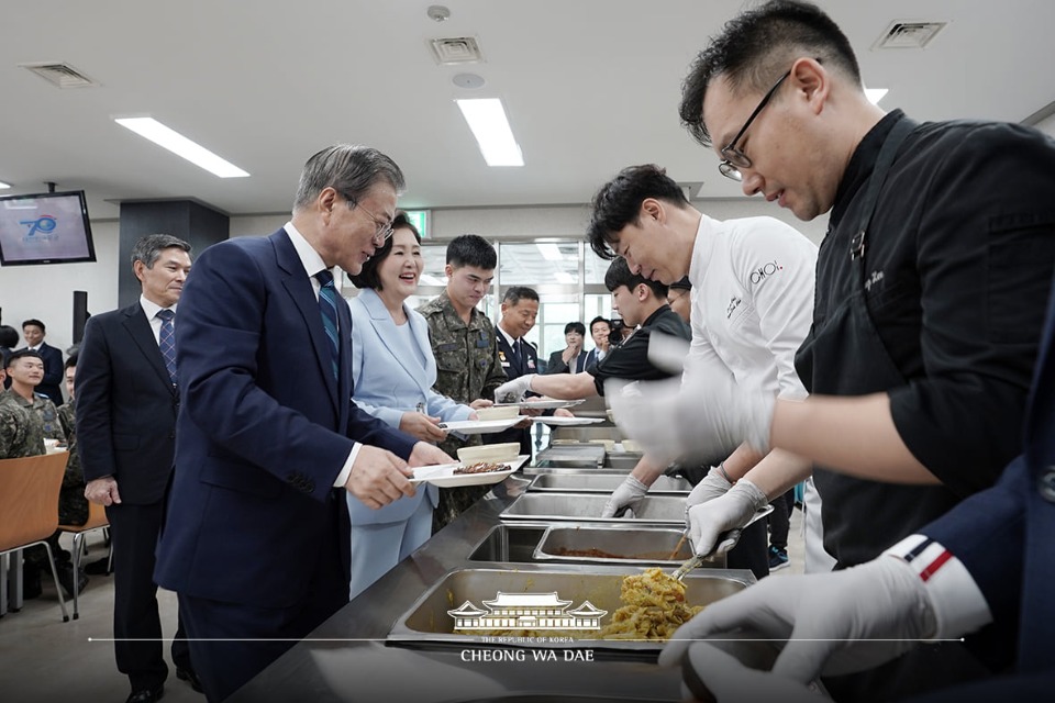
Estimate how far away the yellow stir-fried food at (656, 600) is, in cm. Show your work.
Endpoints: (600, 635), (700, 608)
Real size ≈ 15.3 cm
Size in the image = √((700 − 600)² + (635 − 608)²) = 104 px
Focal length ≈ 630 px
Distance = focal length × real size / size in the image = 630 × 15.3 / 104 = 92.7 cm
